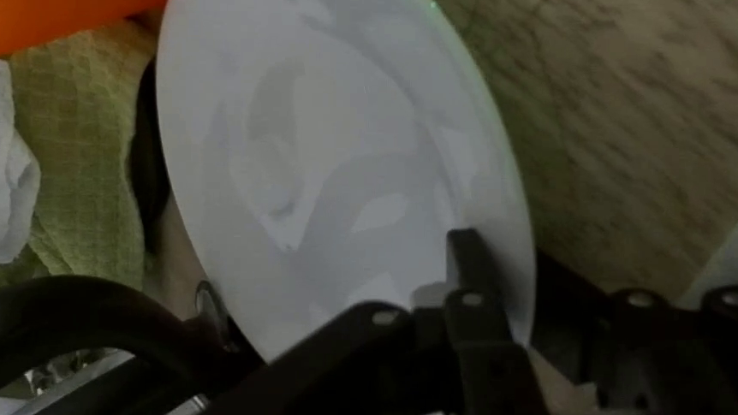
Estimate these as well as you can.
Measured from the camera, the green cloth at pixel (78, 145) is 285mm away.
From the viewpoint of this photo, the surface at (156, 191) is 303mm away.
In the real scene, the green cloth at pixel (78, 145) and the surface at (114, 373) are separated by 103mm, point to point.
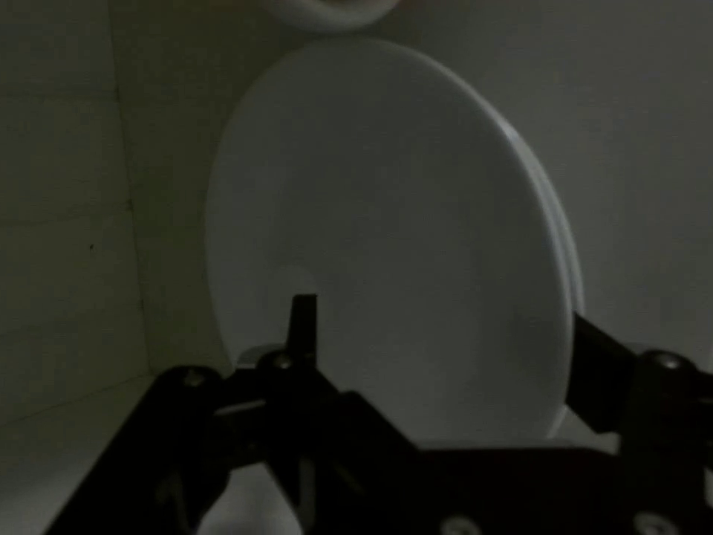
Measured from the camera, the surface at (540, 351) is 159mm away.
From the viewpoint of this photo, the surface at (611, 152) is 170mm away.
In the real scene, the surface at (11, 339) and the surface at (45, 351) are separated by 21mm, point to point.
